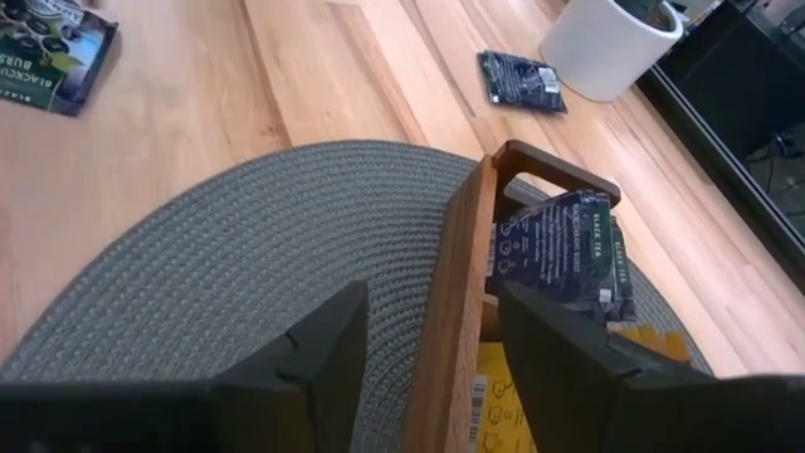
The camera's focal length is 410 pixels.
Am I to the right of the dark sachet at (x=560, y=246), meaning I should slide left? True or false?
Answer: False.
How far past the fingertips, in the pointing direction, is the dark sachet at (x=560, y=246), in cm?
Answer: About 7.3 centimetres.
